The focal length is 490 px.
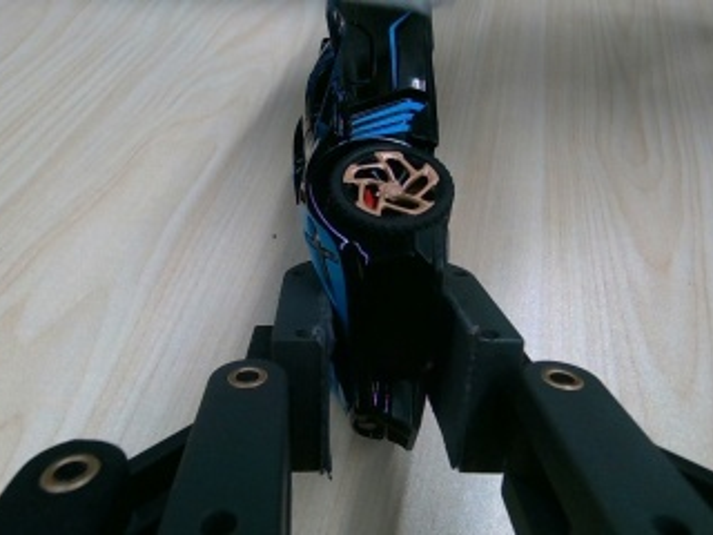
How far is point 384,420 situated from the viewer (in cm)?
8.9

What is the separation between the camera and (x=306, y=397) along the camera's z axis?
74mm

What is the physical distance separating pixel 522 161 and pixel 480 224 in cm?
3.9

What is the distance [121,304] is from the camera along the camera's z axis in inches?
5.64

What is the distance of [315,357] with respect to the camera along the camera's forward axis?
7.2 centimetres

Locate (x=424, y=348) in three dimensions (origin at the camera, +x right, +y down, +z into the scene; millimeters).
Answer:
(12, 14, 85)

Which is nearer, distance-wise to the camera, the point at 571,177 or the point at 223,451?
the point at 223,451

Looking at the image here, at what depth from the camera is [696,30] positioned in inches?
10.01

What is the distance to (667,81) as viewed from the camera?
0.226 meters

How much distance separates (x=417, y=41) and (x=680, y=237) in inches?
5.08

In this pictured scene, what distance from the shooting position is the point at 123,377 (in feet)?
0.425

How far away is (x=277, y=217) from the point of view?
166 millimetres

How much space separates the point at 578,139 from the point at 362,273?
0.530ft

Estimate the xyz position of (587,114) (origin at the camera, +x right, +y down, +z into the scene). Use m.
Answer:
(0.097, -0.064, 0.208)

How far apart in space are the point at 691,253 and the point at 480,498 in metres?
0.112

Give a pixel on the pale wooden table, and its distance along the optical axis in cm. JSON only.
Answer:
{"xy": [61, 201], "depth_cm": 16.7}

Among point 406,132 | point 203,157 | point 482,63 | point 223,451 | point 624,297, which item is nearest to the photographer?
point 223,451

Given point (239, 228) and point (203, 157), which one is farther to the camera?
point (203, 157)

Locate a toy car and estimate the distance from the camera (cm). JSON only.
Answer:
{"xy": [366, 212], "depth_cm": 6.8}
